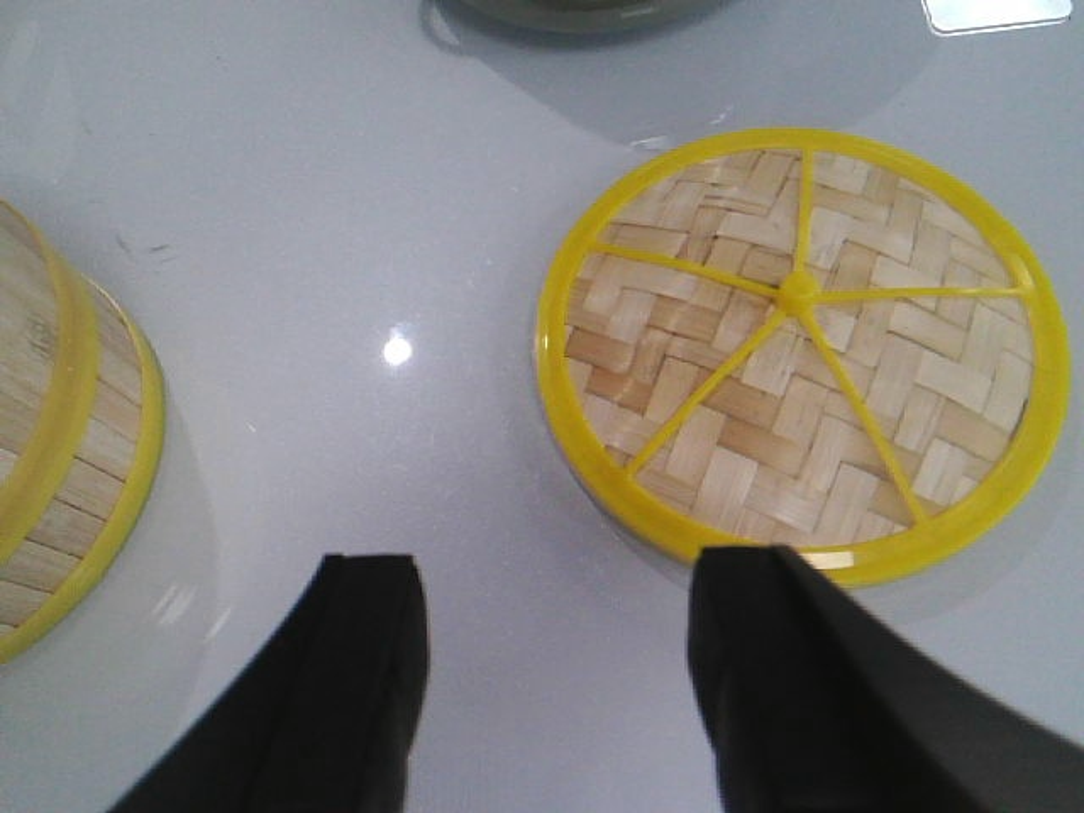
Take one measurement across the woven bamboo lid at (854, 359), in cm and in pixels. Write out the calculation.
Real span ≈ 21.8 cm
Opposite edges: (539, 315), (1065, 390)
Apparent span = √((1065 - 539)² + (390 - 315)²) = 531 px
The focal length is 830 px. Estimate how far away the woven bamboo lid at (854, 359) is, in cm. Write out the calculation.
Distance from the camera = focal length × real span / apparent span = 830 × 21.8 / 531 = 34.1 cm
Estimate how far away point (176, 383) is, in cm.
41.2
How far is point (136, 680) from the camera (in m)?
0.35
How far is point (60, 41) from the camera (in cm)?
52.9
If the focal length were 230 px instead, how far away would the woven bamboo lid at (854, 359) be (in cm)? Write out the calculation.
Distance from the camera = focal length × real span / apparent span = 230 × 21.8 / 531 = 9.4 cm
